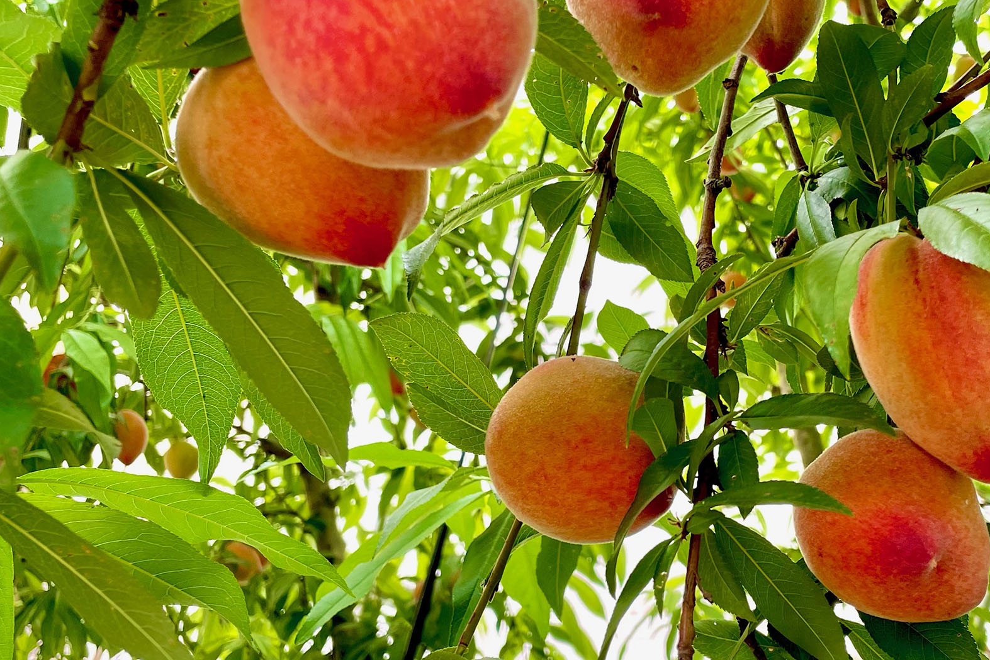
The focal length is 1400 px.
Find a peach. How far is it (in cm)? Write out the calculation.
Position in the image: (287, 177)
Endpoints: (182, 111), (396, 242)
Size in pixels = sqrt((396 - 182)^2 + (242 - 111)^2) = 251 px
True size ≈ 6.7 cm
Distance = focal length * true size / size in pixels = 1400 * 6.7 / 251 = 37.4 cm
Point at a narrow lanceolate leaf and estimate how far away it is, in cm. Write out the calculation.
Position in the image: (187, 513)
Endpoints: (21, 477), (340, 578)
Size in pixels = sqrt((340 - 21)^2 + (578 - 477)^2) = 335 px
True size ≈ 11.8 cm
Distance = focal length * true size / size in pixels = 1400 * 11.8 / 335 = 49.3 cm
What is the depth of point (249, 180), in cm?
37.1
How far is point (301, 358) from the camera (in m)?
0.38
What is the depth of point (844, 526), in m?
0.46
